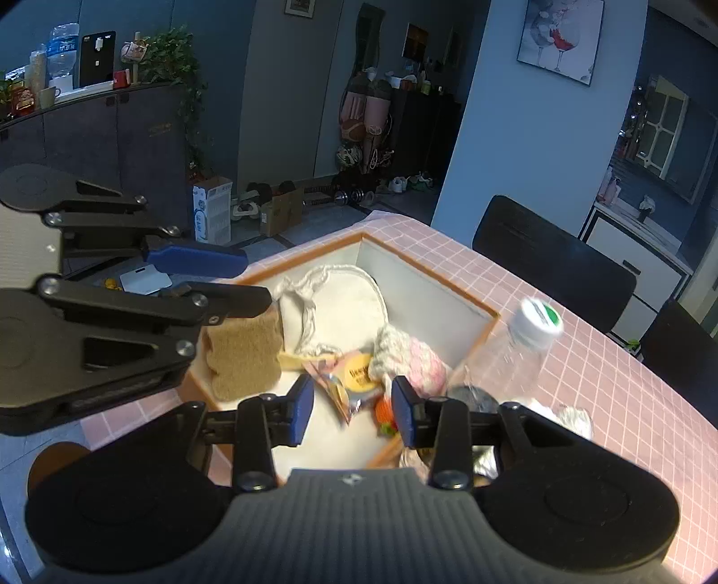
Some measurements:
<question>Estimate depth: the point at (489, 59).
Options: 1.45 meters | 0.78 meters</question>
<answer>1.45 meters</answer>
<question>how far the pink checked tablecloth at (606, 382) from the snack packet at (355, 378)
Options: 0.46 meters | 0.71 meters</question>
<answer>0.46 meters</answer>
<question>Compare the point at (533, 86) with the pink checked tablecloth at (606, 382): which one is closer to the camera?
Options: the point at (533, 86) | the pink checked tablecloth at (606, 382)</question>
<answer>the pink checked tablecloth at (606, 382)</answer>
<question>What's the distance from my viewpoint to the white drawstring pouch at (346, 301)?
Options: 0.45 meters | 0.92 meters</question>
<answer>0.45 meters</answer>
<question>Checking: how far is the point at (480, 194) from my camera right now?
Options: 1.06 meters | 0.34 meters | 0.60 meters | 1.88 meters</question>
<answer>1.88 meters</answer>
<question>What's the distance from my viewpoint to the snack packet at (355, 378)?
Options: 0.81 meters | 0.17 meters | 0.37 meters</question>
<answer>0.37 meters</answer>
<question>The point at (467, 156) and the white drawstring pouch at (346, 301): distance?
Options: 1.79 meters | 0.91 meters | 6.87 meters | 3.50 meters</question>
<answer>1.79 meters</answer>
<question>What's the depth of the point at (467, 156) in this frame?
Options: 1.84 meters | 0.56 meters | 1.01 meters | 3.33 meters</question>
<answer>1.84 meters</answer>
